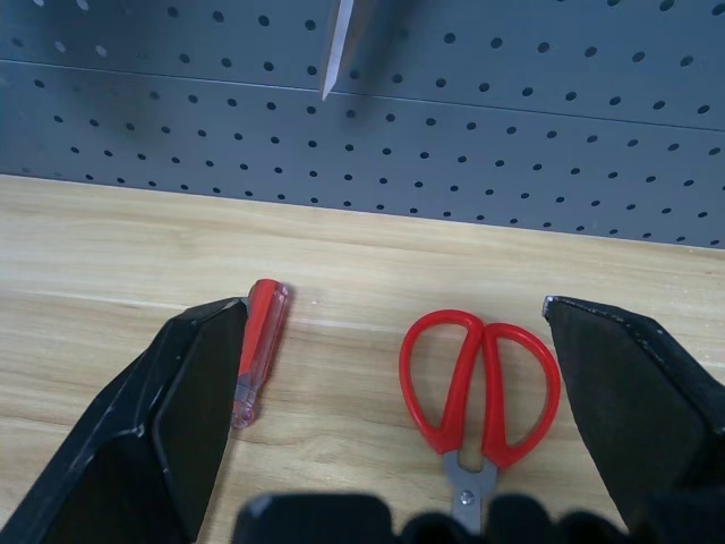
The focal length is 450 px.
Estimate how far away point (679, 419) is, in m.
0.064
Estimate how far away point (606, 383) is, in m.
0.081
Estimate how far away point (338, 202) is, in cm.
32.9
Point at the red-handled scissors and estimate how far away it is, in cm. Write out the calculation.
Location: (471, 486)
Endpoints: (399, 364), (528, 451)
Size in pixels = sqrt((528 - 399)^2 + (451 - 364)^2) = 156 px
Actual size ≈ 7.9 cm
Distance = focal length * actual size / size in pixels = 450 * 7.9 / 156 = 22.8 cm
